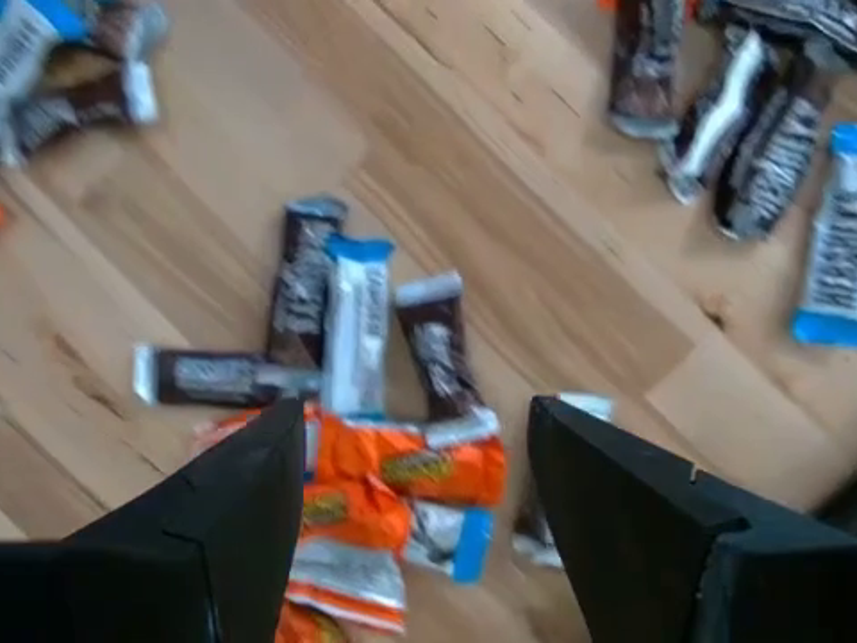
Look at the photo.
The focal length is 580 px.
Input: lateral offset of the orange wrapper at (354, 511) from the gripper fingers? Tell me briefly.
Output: Just about 0.7 inches to the left.
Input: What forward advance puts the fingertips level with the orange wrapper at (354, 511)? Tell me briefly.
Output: Something like 4.1 inches.
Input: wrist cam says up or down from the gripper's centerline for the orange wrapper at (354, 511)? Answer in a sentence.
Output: Move down in the image.
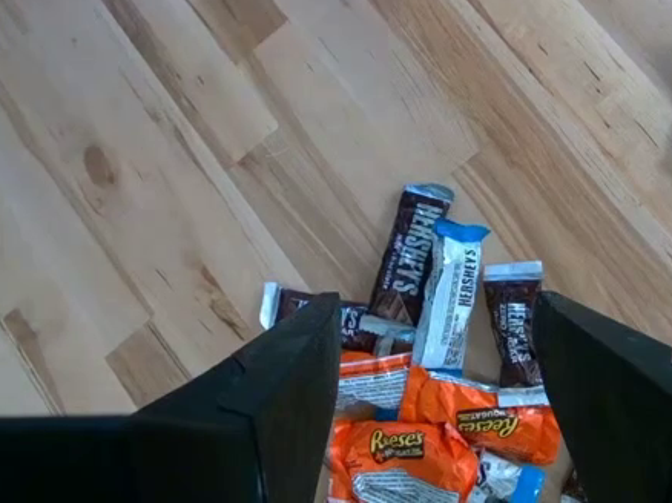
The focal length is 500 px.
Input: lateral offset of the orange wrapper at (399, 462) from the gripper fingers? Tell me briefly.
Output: Just about 0.4 inches to the left.
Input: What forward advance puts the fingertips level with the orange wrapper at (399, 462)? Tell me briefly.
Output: Something like 3.9 inches.
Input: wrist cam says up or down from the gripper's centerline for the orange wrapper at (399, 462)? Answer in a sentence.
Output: Move down in the image.
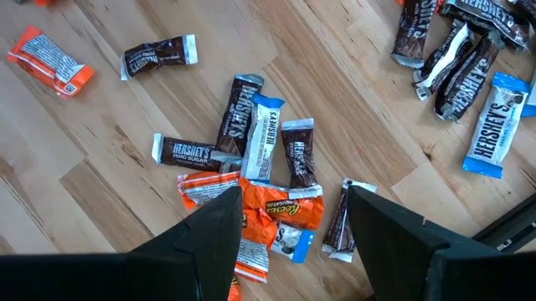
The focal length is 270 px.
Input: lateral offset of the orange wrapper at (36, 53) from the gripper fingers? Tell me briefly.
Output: Just about 9.5 inches to the left.
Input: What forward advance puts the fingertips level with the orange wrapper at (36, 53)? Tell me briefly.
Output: Something like 7.1 inches.
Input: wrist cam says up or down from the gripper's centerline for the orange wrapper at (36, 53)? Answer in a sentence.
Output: Move up in the image.
